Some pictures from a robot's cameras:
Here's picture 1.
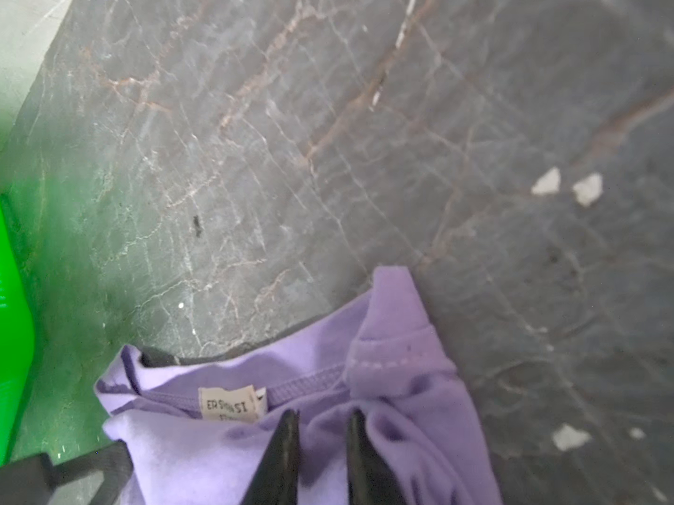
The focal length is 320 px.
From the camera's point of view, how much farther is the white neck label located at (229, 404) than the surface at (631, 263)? It's 5.9 centimetres farther away.
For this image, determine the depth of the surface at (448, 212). 8.4 centimetres, roughly.
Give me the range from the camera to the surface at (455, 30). Looks like 8.0 centimetres.
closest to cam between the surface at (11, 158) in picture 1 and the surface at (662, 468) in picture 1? Pretty sure it's the surface at (662, 468) in picture 1.
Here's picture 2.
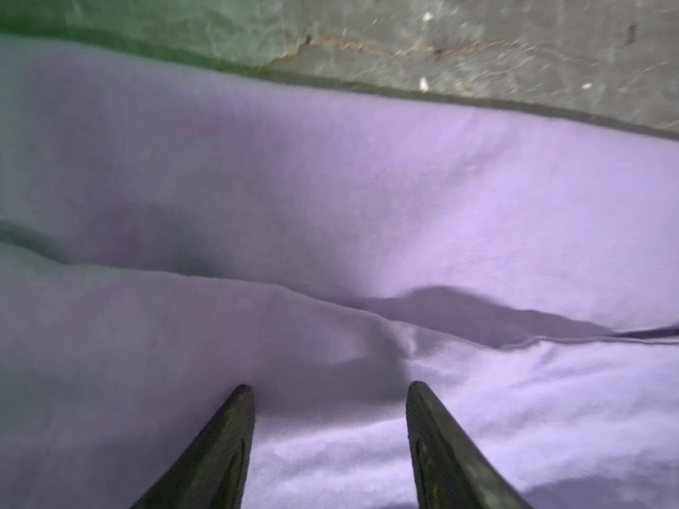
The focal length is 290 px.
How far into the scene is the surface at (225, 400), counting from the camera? Maybe 8.6 centimetres.
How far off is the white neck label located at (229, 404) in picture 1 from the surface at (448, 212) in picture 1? 10.7 centimetres
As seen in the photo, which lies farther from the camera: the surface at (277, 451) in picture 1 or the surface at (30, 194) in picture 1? The surface at (30, 194) in picture 1.
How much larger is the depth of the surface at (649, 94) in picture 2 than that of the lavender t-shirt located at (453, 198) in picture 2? Around 3.5 centimetres, I think.
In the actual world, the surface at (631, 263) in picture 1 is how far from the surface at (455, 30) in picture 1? I'd say 6.4 centimetres.
